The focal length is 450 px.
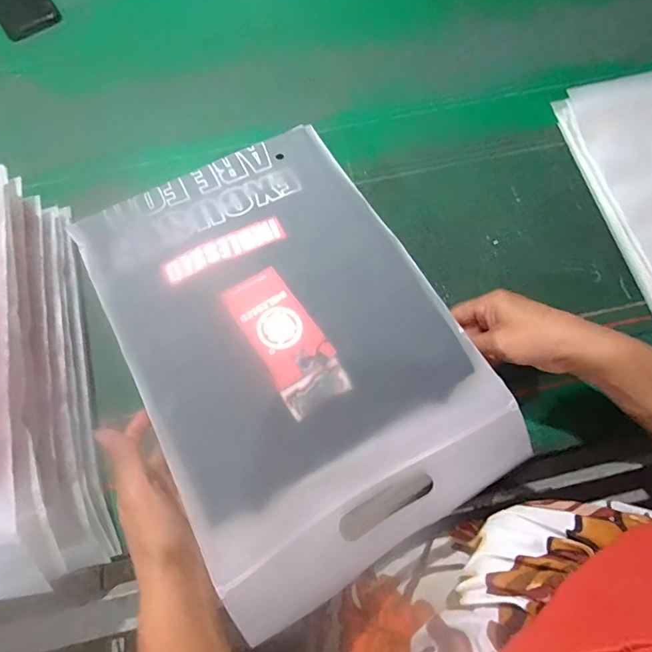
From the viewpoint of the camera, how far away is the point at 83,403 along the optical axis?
0.43m

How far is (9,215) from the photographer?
403mm

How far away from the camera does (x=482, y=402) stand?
335 millimetres

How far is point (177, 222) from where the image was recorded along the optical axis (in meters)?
0.38

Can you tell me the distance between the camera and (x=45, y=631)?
39.1 cm

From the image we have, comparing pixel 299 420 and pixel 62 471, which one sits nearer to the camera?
pixel 299 420

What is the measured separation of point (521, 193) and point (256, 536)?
1.485 feet

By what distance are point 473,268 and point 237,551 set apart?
0.37m

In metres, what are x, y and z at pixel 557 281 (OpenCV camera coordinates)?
(0.254, -0.050, 0.491)

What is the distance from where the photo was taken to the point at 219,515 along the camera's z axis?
0.31 m

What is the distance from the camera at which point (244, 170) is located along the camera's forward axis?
1.310 feet

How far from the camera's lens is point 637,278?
1.595ft

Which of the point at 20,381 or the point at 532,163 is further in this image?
the point at 532,163

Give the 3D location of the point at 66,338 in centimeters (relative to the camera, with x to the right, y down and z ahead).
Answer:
(-25.2, 1.2, 43.0)

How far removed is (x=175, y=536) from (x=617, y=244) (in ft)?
1.74

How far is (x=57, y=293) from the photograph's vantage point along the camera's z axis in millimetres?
439

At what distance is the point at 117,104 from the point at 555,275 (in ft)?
2.57

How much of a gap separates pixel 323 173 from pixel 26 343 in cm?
29.5

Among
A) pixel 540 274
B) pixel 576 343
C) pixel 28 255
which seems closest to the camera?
pixel 576 343

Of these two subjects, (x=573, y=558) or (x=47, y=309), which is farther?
(x=47, y=309)

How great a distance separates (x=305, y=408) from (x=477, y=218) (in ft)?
1.06

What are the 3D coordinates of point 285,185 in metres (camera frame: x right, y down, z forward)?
(-0.037, -0.125, 0.393)

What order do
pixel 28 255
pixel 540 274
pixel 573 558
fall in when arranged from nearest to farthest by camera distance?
pixel 573 558, pixel 28 255, pixel 540 274
